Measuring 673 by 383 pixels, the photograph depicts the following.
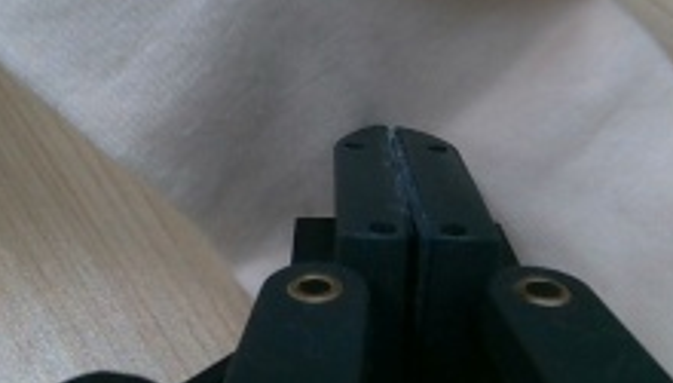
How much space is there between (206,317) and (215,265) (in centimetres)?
1.1

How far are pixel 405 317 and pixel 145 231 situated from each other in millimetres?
60

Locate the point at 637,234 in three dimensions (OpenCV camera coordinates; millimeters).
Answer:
(44, 6, 97)

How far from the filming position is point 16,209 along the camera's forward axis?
0.125m

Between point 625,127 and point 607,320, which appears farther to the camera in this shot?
point 625,127

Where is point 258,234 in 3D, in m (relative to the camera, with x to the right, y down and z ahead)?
(-0.012, 0.006, 0.102)

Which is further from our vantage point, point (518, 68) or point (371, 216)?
point (518, 68)

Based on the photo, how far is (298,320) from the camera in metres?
0.065

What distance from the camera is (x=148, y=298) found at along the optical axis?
0.116 m

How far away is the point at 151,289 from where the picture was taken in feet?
0.381

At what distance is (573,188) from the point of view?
0.101 metres

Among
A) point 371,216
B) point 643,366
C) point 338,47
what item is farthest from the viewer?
point 338,47

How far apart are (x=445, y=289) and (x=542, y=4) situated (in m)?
0.064

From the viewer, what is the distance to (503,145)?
0.347 ft

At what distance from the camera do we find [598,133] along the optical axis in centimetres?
10.5

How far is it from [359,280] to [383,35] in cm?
5.1

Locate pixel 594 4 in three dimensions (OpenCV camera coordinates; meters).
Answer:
(0.048, -0.034, 0.121)

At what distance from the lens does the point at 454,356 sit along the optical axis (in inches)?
3.02

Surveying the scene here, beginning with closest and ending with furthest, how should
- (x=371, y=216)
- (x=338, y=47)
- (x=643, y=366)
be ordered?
(x=643, y=366) < (x=371, y=216) < (x=338, y=47)

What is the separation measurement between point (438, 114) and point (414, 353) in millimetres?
45

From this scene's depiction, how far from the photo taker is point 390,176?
0.089 m

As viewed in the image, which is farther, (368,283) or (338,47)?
(338,47)
